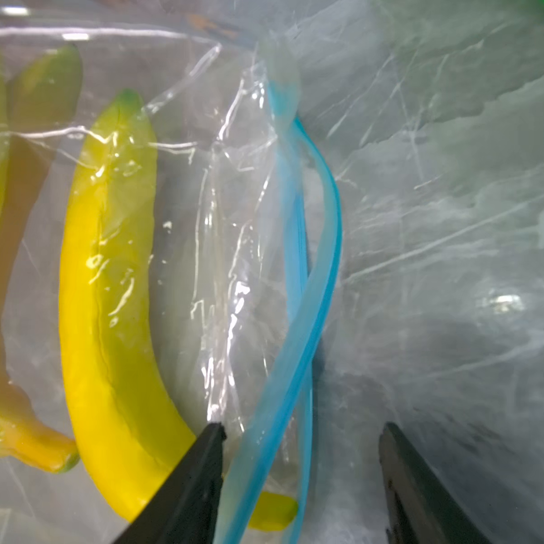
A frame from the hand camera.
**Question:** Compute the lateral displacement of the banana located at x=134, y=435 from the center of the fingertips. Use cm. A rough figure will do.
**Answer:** My estimate is 6 centimetres to the left.

